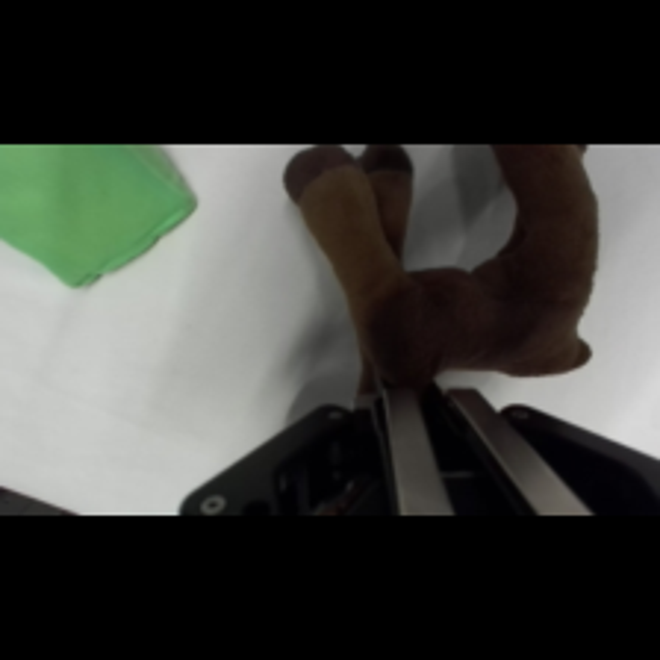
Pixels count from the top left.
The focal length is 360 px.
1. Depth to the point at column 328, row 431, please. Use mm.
Somewhere near 101 mm.
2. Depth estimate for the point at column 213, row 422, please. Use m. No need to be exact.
0.22 m from the camera.
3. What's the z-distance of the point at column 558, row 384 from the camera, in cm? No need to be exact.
I'd say 23 cm.
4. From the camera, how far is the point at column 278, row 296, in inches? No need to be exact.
About 8 in from the camera.
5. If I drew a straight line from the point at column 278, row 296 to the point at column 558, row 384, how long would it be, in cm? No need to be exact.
About 18 cm.
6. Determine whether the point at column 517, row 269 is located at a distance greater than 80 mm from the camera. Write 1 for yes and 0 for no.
1
